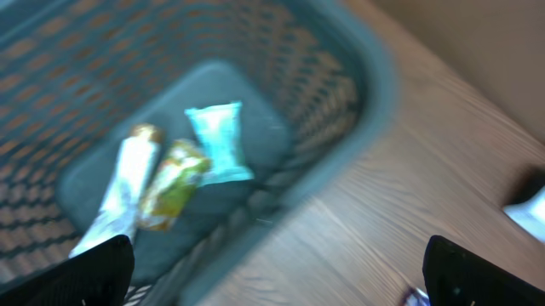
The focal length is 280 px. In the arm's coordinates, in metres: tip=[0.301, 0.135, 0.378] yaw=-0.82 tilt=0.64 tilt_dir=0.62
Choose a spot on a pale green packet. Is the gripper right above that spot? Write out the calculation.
Pale green packet: pixel (215, 119)
Spot straight below the gripper: (257, 227)
Error right in the image ≈ -0.061 m
Error up in the image ≈ 0.147 m
Image right, in the arm's axes = (cos(yaw), sin(yaw)) = (cos(-0.82), sin(-0.82)) = (0.682, -0.731)
Image up, in the arm's axes = (-sin(yaw), cos(yaw)) = (0.731, 0.682)
Move = error right · image right + error up · image up = -0.061 · (0.682, -0.731) + 0.147 · (0.731, 0.682) = (0.066, 0.145) m
Target = tip + move = (0.301, 0.135) + (0.066, 0.145) = (0.367, 0.280) m
Length of the move = √(0.066² + 0.145²) = 0.159 m
Lined up (within 0.02 m)? 0.159 ≥ 0.02, so no
